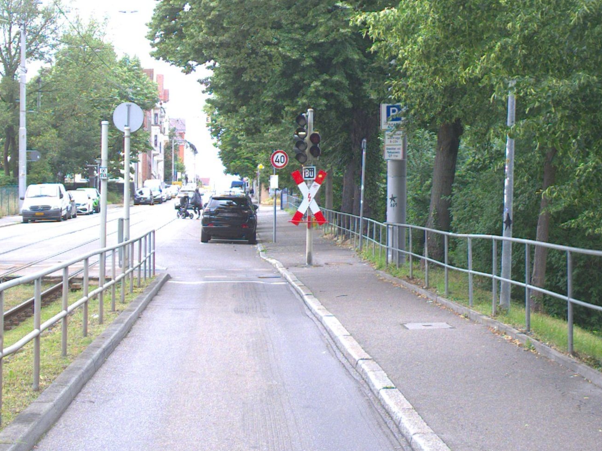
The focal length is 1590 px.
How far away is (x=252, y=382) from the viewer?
1362 cm

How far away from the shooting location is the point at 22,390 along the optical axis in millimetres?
12589

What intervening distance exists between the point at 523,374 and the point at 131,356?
13.4 feet

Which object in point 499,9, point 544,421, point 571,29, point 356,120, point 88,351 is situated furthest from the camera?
point 356,120

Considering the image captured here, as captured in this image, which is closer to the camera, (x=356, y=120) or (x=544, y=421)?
(x=544, y=421)

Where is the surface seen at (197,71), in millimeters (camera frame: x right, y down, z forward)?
(-2944, -4364, 45241)

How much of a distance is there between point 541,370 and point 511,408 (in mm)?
2372

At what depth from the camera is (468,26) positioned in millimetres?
13993

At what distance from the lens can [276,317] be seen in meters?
21.1

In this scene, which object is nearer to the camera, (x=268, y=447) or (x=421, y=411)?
(x=268, y=447)

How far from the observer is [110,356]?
14.5 metres

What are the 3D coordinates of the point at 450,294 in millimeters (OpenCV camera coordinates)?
(2120, 977, 22546)

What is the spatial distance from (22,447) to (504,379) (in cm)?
518

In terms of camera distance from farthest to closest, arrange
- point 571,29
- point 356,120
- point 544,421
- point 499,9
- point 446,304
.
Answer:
1. point 356,120
2. point 446,304
3. point 499,9
4. point 571,29
5. point 544,421

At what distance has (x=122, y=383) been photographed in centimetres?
1340

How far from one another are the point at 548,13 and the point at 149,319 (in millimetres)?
8316

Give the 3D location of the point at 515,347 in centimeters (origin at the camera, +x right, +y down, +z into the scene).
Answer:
(213, 120, 1585)

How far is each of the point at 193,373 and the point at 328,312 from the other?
274 inches

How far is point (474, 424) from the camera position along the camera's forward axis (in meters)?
10.8

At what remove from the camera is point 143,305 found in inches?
842

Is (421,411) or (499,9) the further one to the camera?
(499,9)

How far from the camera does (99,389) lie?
12902 millimetres

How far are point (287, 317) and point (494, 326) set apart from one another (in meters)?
3.82
